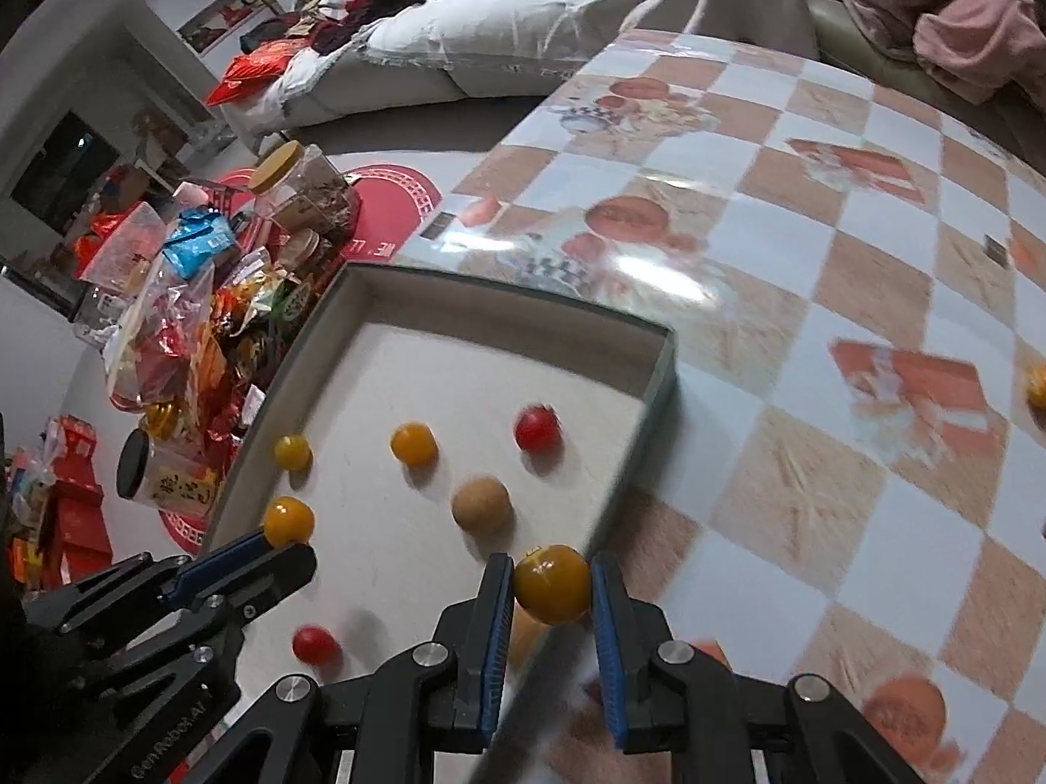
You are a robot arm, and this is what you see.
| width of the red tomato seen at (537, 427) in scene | 2.0 cm. |
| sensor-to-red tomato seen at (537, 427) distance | 19.7 cm. |
